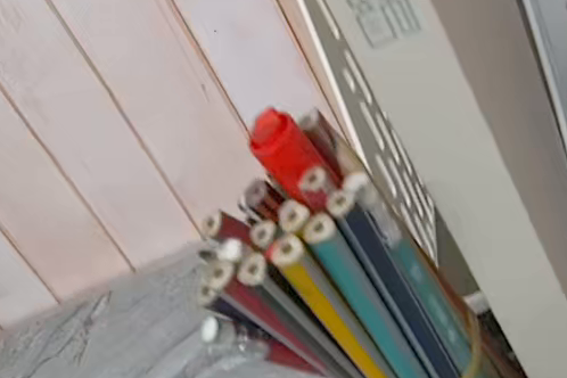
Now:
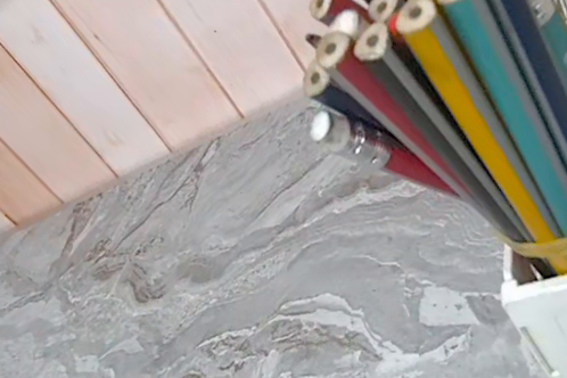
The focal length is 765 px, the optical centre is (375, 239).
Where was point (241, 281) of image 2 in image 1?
out of view
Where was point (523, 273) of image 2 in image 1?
out of view
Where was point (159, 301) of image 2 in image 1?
out of view
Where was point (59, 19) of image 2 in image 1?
out of view
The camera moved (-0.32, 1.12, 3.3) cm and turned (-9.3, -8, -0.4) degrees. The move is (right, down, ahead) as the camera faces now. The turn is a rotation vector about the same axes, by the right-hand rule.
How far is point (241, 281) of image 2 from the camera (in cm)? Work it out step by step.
Match in image 1: out of view, so can't triangulate
Depth ≈ 45.5 cm
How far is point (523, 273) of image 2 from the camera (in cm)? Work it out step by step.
Match in image 1: out of view, so can't triangulate
Depth ≈ 22.3 cm
